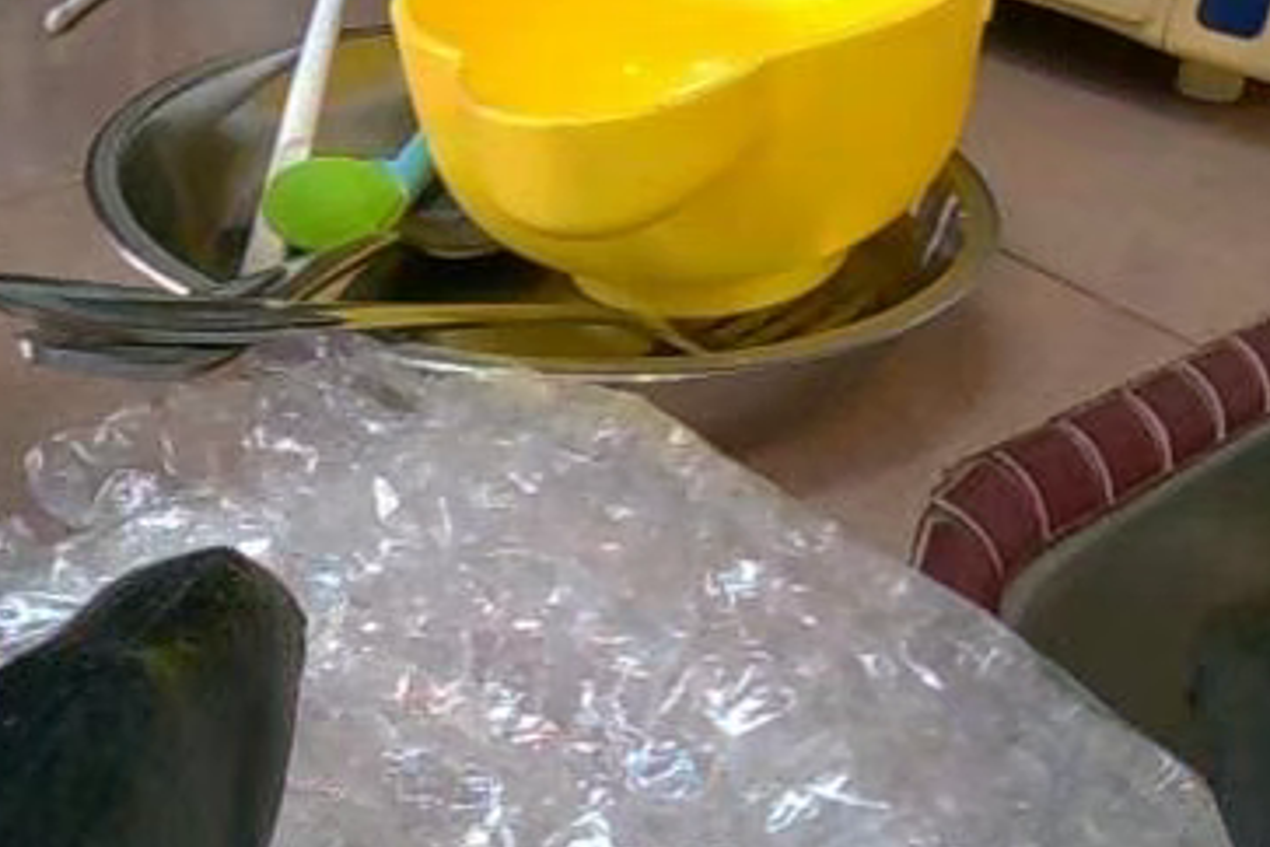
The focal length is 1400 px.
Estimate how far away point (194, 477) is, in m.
0.156
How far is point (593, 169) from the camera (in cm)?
20.9
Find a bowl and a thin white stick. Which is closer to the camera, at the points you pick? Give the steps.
Bowl: pixel (725, 166), depth ≈ 21.5 cm
Thin white stick: pixel (313, 71), depth ≈ 27.7 cm
Comparison: 21.5 < 27.7
Closer to the camera: bowl
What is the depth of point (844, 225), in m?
0.238
